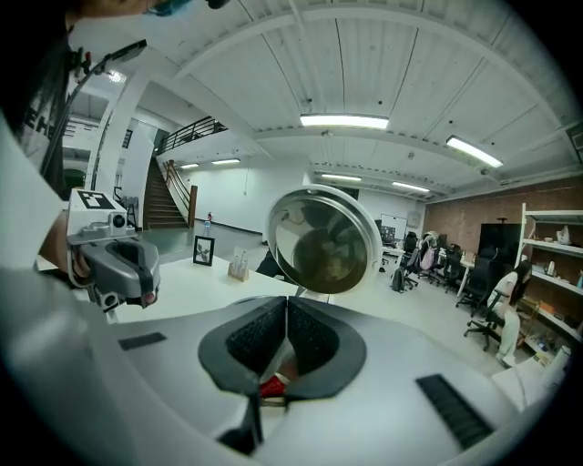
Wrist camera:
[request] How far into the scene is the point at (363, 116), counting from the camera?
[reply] About 131.4 centimetres.
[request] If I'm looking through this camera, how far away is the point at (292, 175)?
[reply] About 384.0 centimetres.
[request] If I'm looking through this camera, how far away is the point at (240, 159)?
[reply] About 404.0 centimetres.
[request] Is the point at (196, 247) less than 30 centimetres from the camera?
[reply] No.
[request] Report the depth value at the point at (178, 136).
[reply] About 401.2 centimetres.
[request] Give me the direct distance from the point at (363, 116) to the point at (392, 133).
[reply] About 112.7 centimetres.
